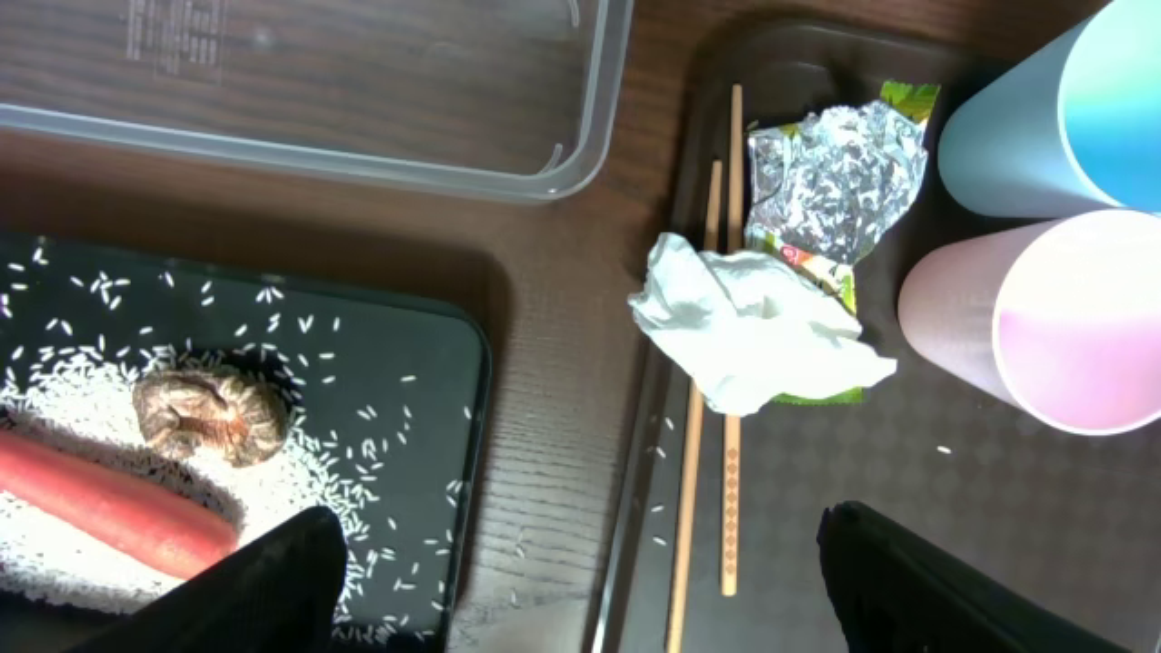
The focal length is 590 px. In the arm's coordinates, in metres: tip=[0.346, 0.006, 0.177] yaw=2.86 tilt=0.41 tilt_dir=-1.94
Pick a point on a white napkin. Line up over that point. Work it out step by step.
White napkin: pixel (759, 336)
Spot straight below the gripper: (566, 380)
Error right in the picture ~ 0.078 m
Error up in the picture ~ 0.025 m
Picture right, in the arm's axes = (cos(yaw), sin(yaw)) = (cos(2.86), sin(2.86)) = (-0.961, 0.278)
Picture up, in the arm's axes = (-sin(yaw), cos(yaw)) = (-0.278, -0.961)
Move = error right * picture right + error up * picture up = 0.078 * (-0.961, 0.278) + 0.025 * (-0.278, -0.961) = (-0.082, -0.002) m
Goal = tip + move = (0.346, 0.006) + (-0.082, -0.002) = (0.264, 0.004) m
Distance to move = sqrt((-0.082)**2 + (-0.002)**2) = 0.082 m
Lined up already (within 0.02 m)? 0.082 >= 0.02, so no
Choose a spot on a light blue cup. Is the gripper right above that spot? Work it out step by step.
Light blue cup: pixel (1049, 142)
Spot straight below the gripper: (566, 380)
Error right in the picture ~ 0.160 m
Error up in the picture ~ 0.093 m
Picture right, in the arm's axes = (cos(yaw), sin(yaw)) = (cos(2.86), sin(2.86)) = (-0.961, 0.278)
Picture up, in the arm's axes = (-sin(yaw), cos(yaw)) = (-0.278, -0.961)
Move = error right * picture right + error up * picture up = 0.160 * (-0.961, 0.278) + 0.093 * (-0.278, -0.961) = (-0.180, -0.045) m
Goal = tip + move = (0.346, 0.006) + (-0.180, -0.045) = (0.166, -0.039) m
Distance to move = sqrt((-0.180)**2 + (-0.045)**2) = 0.186 m
Lined up (within 0.02 m)? 0.186 >= 0.02, so no
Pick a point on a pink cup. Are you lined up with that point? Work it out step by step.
Pink cup: pixel (1029, 302)
Spot straight below the gripper: (566, 380)
Error right in the picture ~ 0.188 m
Error up in the picture ~ 0.040 m
Picture right, in the arm's axes = (cos(yaw), sin(yaw)) = (cos(2.86), sin(2.86)) = (-0.961, 0.278)
Picture up, in the arm's axes = (-sin(yaw), cos(yaw)) = (-0.278, -0.961)
Move = error right * picture right + error up * picture up = 0.188 * (-0.961, 0.278) + 0.040 * (-0.278, -0.961) = (-0.192, 0.014) m
Goal = tip + move = (0.346, 0.006) + (-0.192, 0.014) = (0.154, 0.020) m
Distance to move = sqrt((-0.192)**2 + 0.014**2) = 0.193 m
Lined up (within 0.02 m)? 0.193 >= 0.02, so no
